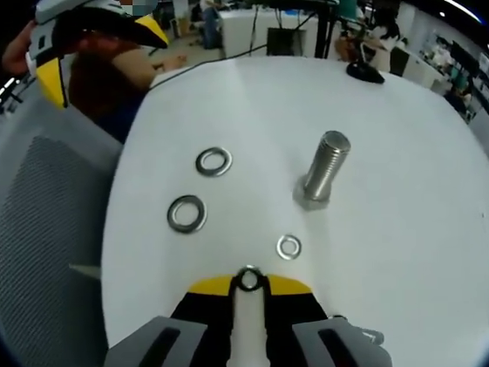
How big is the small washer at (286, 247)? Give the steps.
Actual size ≈ 2.0 cm
Endpoints: (275, 247), (301, 247)
Size in the image = 301 - 275 = 26 px
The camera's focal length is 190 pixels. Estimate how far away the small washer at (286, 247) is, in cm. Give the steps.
Distance from the camera = focal length · actual size / size in the image = 190 · 2.0 / 26 = 14.6 cm
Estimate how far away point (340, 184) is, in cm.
15.8
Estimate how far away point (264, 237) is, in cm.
13.8
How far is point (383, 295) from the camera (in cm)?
10.3
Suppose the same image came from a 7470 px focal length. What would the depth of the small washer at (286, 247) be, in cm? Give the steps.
Distance from the camera = focal length · actual size / size in the image = 7470 · 2.0 / 26 = 574.6 cm
